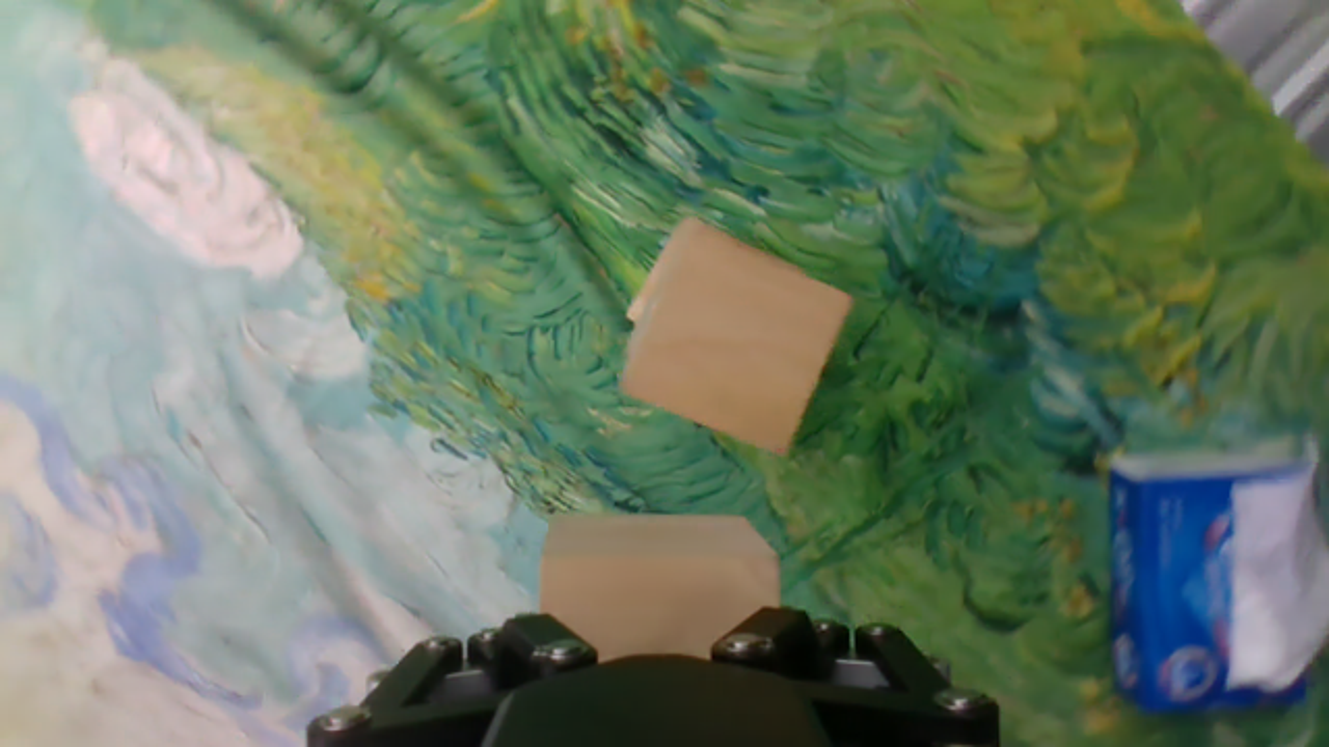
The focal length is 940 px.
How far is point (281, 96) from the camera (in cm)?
51.9
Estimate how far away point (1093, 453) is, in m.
0.56
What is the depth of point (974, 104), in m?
0.53
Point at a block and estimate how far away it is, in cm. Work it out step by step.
Position in the image: (736, 318)
Edges: (691, 418), (764, 253)
Span in pixels = √((764 − 691)² + (418 − 253)²) = 180 px
True span ≈ 5.9 cm
Depth = focal length × true span ÷ span in pixels = 940 × 5.9 ÷ 180 = 30.8 cm
